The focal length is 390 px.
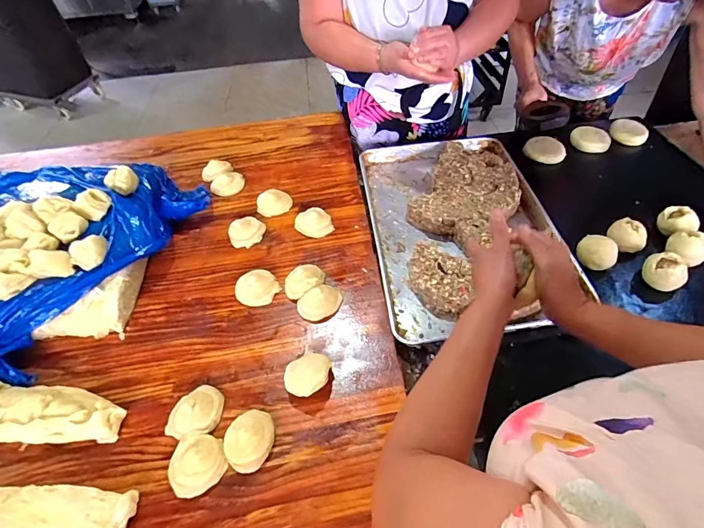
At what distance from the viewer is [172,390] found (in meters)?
0.71

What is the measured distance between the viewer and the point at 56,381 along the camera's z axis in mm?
742

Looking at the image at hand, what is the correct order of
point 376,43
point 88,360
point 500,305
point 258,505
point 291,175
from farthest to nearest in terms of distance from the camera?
point 291,175 → point 376,43 → point 88,360 → point 258,505 → point 500,305

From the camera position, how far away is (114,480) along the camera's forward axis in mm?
628

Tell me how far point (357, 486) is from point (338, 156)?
81.6 cm

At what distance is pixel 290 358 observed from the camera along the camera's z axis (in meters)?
0.73

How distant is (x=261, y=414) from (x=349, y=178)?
24.51 inches

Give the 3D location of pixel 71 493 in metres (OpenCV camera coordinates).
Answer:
(-0.382, 0.313, 0.579)

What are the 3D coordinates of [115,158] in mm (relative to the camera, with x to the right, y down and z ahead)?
(-688, -312, 1178)

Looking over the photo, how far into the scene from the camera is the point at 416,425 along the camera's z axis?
1.145 feet

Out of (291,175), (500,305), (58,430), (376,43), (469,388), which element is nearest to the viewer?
(469,388)

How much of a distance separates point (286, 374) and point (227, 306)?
210 millimetres

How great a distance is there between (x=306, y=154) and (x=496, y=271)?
0.79 m

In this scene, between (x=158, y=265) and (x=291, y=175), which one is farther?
(x=291, y=175)

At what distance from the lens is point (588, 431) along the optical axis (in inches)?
9.48

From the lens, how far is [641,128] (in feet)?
3.79

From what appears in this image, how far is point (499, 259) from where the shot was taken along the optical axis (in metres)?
0.46

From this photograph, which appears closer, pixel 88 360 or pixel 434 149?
pixel 88 360

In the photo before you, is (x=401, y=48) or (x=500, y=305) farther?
(x=401, y=48)

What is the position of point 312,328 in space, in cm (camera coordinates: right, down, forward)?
(-7.4, 12.1, 75.8)

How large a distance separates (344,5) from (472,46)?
336 mm

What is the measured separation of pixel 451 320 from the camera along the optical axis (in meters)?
0.78

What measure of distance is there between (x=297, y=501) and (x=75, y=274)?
0.60m
